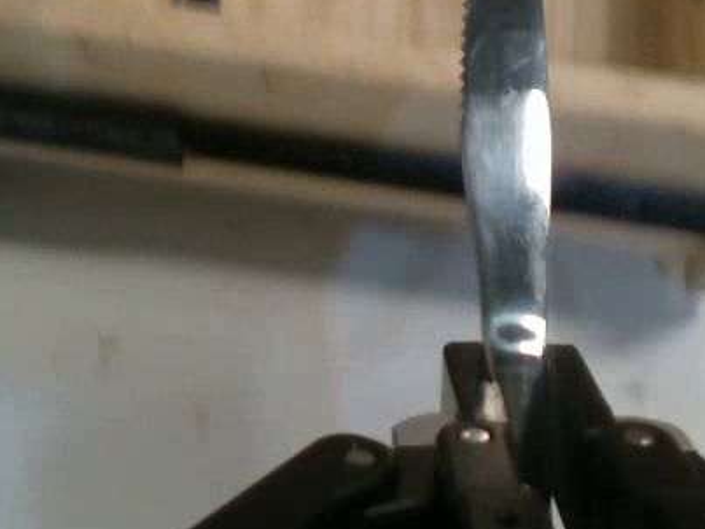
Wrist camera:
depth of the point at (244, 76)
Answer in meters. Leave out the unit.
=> 0.320
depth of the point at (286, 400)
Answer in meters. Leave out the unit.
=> 0.392
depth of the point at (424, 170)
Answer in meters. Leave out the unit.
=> 0.356
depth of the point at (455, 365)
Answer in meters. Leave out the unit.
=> 0.173
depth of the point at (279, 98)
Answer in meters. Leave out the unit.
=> 0.328
